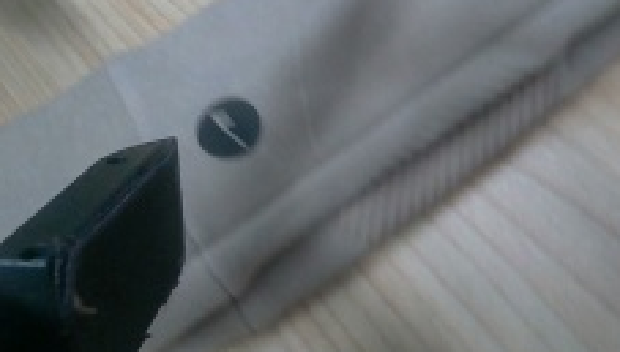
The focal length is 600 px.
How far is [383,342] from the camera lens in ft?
0.466

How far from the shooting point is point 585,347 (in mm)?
132

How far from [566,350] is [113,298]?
0.339 feet

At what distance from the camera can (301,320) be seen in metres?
0.148

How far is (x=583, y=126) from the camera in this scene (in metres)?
0.157

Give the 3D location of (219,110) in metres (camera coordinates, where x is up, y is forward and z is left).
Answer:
(0.015, 0.139, 0.020)

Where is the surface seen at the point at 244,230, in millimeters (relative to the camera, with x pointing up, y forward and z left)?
(-12, 137, 15)

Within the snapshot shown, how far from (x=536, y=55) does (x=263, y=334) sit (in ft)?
0.324

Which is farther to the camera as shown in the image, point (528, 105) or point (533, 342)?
point (528, 105)

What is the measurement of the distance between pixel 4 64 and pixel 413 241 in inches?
6.00

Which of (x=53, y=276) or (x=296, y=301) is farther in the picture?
(x=296, y=301)

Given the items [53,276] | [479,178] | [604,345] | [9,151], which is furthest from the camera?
[9,151]

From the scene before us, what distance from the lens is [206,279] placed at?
0.136m

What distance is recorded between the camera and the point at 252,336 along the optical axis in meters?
0.149

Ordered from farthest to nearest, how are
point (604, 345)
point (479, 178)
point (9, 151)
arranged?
point (9, 151), point (479, 178), point (604, 345)

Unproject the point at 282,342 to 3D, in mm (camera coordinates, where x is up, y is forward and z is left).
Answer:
(-40, 147, 6)

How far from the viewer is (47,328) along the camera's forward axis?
6.7 centimetres

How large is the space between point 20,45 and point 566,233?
0.613 ft

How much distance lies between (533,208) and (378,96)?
0.050 meters

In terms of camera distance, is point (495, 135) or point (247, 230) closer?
point (247, 230)

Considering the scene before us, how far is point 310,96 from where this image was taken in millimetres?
140

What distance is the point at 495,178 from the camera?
0.508 feet

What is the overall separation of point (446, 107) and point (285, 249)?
53 mm
